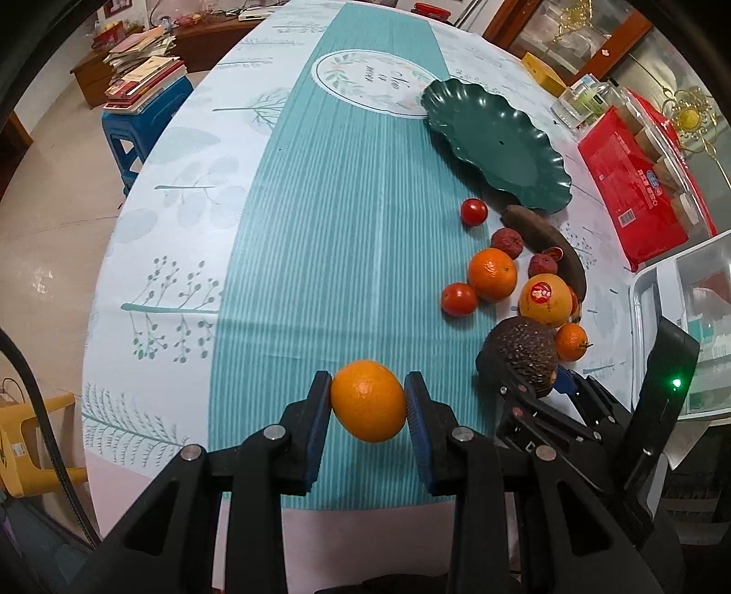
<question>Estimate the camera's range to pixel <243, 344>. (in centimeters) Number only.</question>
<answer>18.6</answer>
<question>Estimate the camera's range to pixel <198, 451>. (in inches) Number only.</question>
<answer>2.4</answer>
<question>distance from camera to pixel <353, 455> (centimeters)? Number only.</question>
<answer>18.4</answer>
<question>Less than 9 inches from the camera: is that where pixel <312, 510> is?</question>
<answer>yes</answer>
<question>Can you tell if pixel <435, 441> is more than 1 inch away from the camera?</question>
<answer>yes</answer>
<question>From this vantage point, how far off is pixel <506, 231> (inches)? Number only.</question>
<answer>9.1</answer>
